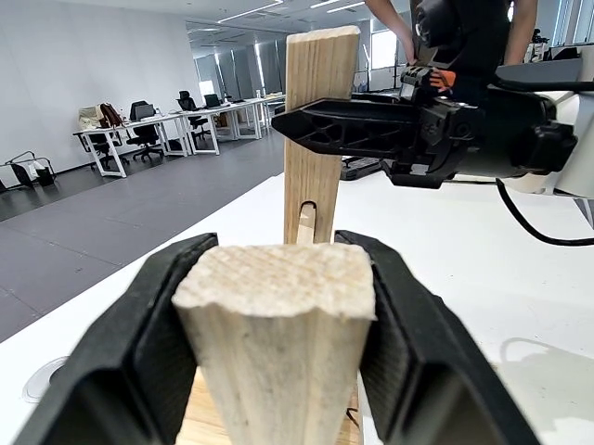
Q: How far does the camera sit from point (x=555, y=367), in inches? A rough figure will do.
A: 10 inches or so.
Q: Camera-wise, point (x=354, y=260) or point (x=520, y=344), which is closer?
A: Point (x=354, y=260) is the nearer one.
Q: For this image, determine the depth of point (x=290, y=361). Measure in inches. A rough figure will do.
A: Depth: 3 inches.
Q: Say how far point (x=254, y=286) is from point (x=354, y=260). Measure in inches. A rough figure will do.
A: The distance is about 1 inch.
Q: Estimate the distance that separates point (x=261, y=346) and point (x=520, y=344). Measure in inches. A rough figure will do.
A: The distance is about 12 inches.
